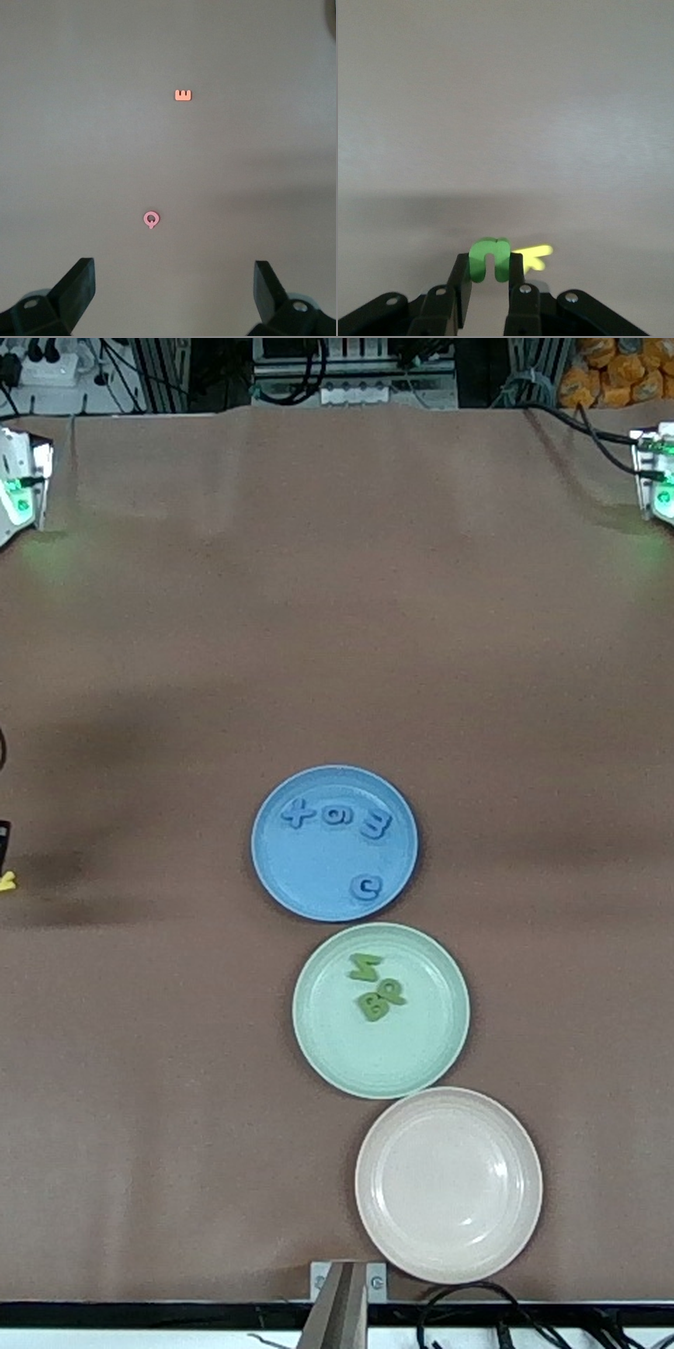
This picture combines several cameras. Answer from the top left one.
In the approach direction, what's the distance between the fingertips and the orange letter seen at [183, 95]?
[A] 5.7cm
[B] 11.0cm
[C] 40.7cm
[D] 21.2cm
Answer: [C]
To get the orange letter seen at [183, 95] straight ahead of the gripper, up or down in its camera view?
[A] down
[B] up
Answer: [B]
